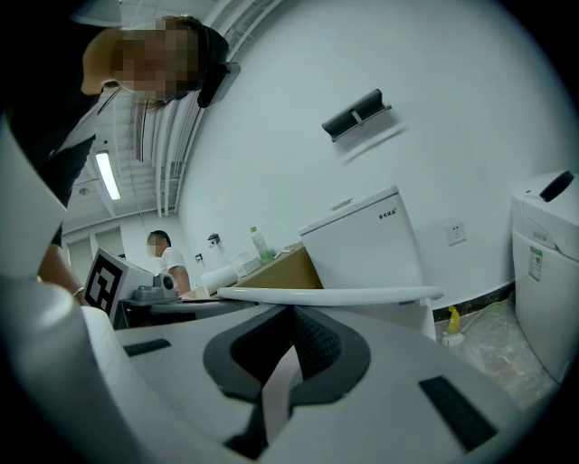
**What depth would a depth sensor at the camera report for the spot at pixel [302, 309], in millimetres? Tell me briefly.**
The depth of the spot at pixel [302, 309] is 92 millimeters.

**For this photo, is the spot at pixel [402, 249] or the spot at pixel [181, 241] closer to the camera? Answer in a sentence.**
Out of the spot at pixel [402, 249] and the spot at pixel [181, 241], closest to the camera is the spot at pixel [402, 249].

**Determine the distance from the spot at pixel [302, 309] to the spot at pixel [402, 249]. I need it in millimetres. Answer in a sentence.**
Measured in 3D, the distance from the spot at pixel [302, 309] to the spot at pixel [402, 249] is 362 millimeters.

